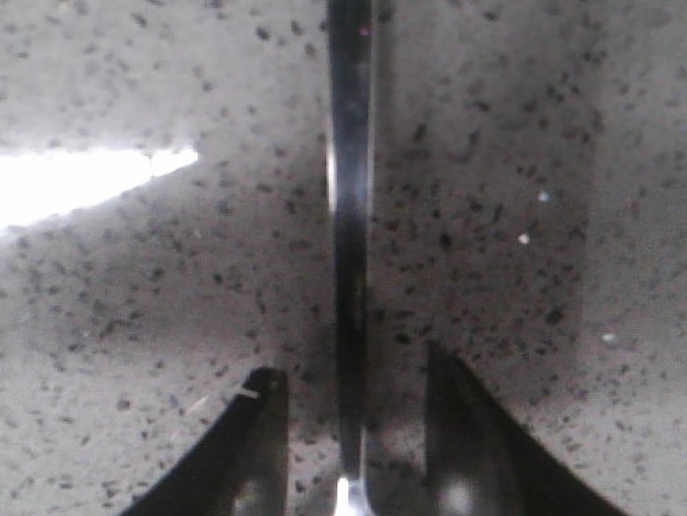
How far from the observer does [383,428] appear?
0.453ft

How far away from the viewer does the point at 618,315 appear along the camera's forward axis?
0.14 meters

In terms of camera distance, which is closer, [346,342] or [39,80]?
[39,80]

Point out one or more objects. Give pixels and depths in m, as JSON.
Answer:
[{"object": "tabletop", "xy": [117, 331], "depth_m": 0.125}]

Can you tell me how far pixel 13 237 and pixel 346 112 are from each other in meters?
0.06

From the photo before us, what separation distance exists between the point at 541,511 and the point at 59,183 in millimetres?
88

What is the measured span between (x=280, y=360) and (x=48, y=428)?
4.5 centimetres

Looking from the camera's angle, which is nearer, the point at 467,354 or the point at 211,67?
the point at 211,67

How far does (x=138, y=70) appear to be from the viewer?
10.9cm

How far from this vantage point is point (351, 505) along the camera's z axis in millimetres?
133

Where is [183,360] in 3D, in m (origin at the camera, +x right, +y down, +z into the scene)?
(-0.030, 0.019, 0.128)

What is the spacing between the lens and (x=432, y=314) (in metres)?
0.13

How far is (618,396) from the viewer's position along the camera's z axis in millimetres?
142

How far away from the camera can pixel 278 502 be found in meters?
0.10

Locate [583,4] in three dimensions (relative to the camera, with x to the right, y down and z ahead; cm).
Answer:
(4.0, -4.2, 11.3)

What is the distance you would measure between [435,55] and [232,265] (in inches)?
2.00

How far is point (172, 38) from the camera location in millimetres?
108

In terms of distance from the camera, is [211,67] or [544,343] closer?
[211,67]
